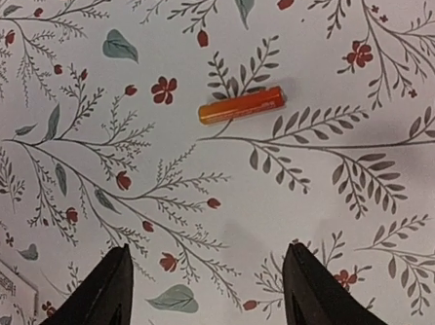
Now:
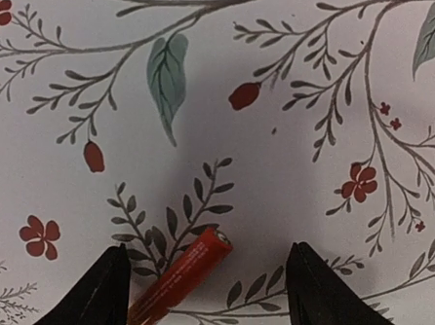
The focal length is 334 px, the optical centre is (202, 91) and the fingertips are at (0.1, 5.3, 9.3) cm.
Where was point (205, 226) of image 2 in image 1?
[262, 76]
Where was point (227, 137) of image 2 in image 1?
[276, 24]
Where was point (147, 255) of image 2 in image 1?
[226, 95]
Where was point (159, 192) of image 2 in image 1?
[237, 56]
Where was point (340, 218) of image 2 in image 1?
[347, 76]
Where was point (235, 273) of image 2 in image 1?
[278, 110]
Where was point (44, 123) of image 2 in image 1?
[176, 23]
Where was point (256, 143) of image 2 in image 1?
[292, 27]
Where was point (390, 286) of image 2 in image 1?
[392, 139]
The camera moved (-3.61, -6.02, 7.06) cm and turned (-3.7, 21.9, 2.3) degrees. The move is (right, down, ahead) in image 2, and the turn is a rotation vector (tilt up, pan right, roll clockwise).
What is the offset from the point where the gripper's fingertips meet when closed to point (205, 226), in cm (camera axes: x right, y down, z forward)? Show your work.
Match in image 1: (262, 76)
Lens distortion: small
Without the rotation = (262, 76) rotated by (3.7, -21.9, -2.3) degrees = (132, 54)
Shift in y = 54 - 226 = -172 px
Pixels from centre = 54 - 91 = -37 px
Depth = (focal length * move down - pixels from centre * move ahead) / shift = (334 * (-6.02) - (-37) * 7.06) / (-172) = (-2010.68 - (-261.22)) / (-172) = -1749.46 / (-172) = 10.2 cm
Right of the camera ~ 0.1 cm
Down from the camera ~ 4.4 cm
From the fingertips = (right, down, depth) - fingertips = (0.1, 4.4, 10.2) - (0.1, 5.3, 9.3) = (0.0, -0.9, 0.9) cm
Is that point where the fingertips would close? maybe
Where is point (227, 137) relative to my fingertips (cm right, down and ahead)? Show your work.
Match in image 1: (276, 24)
Lens distortion: small
Without the rotation = (276, 24) rotated by (3.7, -21.9, -2.3) degrees = (144, 1)
Shift in y = 1 - 137 = -136 px
Pixels from centre = 1 - 91 = -90 px
Depth = (focal length * move down - pixels from centre * move ahead) / shift = (334 * (-6.02) - (-90) * 7.06) / (-136) = (-2010.68 - (-635.4)) / (-136) = -1375.28 / (-136) = 10.1 cm
Right of the camera = (x - centre x) * depth / focal length = (227 - 202) * 10.1 / 334 = 0.8 cm
Down from the camera = (y - centre y) * depth / focal length = (137 - 91) * 10.1 / 334 = 1.4 cm
From the fingertips = (right, down, depth) - fingertips = (0.8, 1.4, 10.1) - (0.1, 5.3, 9.3) = (0.7, -3.9, 0.8) cm
Is that point where the fingertips would close? no
